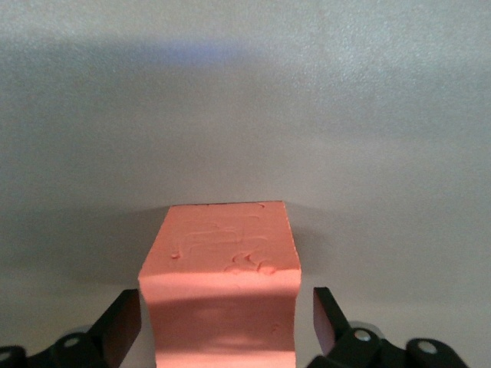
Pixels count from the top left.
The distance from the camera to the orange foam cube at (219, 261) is 11 centimetres.
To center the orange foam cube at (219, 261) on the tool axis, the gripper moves 0 centimetres to the left and 4 centimetres up.
